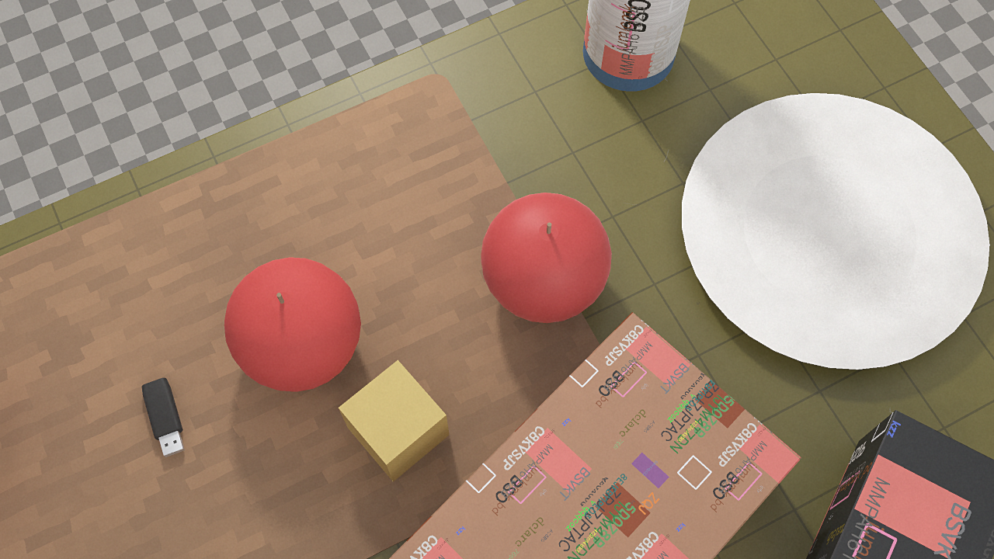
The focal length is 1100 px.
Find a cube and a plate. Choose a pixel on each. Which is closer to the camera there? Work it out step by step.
Cube: at (395, 420), depth ≈ 62.4 cm
Plate: at (835, 230), depth ≈ 71.6 cm
Compare the depths: 62.4 < 71.6
Closer to the camera: cube
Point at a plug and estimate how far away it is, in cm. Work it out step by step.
Position in the image: (163, 415)
Edges: (153, 381), (174, 453)
Size in the image = √((174 − 153)² + (453 − 381)²) = 75 px
Physical size ≈ 4.6 cm
Distance from the camera = focal length × physical size / size in the image = 1100 × 4.6 / 75 = 67.5 cm
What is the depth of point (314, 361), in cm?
62.5
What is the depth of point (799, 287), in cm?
70.0
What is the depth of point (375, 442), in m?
0.620
